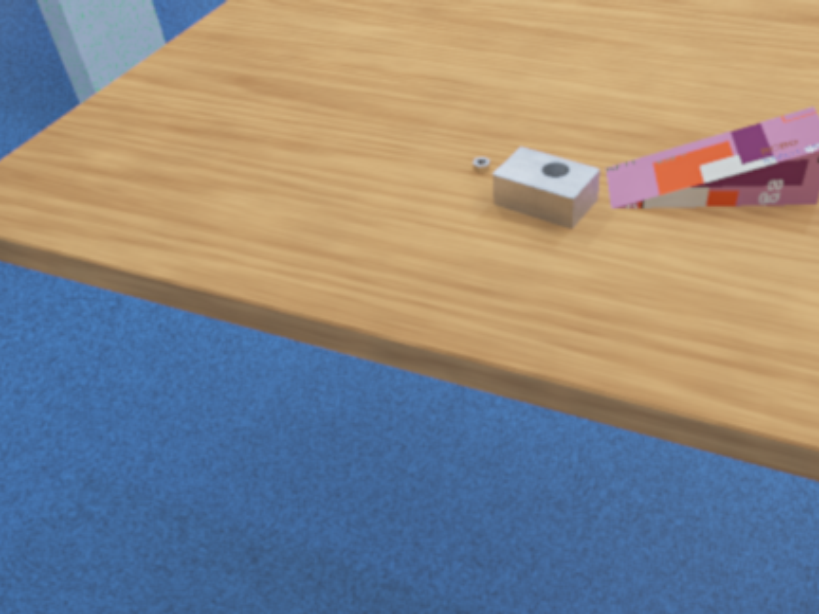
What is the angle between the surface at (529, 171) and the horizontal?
0 deg
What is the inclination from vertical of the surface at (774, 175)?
0 deg
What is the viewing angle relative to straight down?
49 deg
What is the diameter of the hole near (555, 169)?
22 mm
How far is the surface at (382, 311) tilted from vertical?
90 deg
